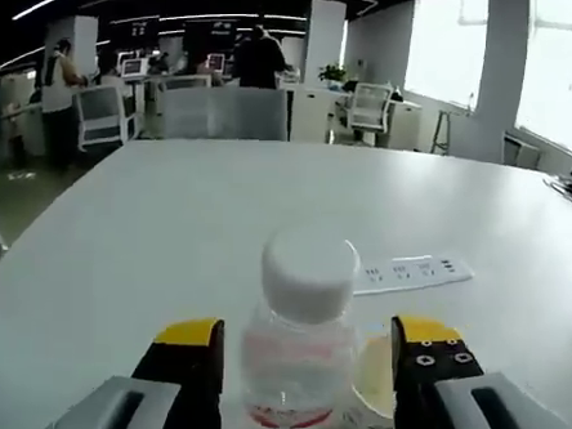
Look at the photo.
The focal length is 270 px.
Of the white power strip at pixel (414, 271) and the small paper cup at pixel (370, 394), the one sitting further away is the white power strip.
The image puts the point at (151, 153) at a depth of 67 cm.
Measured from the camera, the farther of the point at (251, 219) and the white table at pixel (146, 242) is the point at (251, 219).
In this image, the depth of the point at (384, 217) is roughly 46 cm.
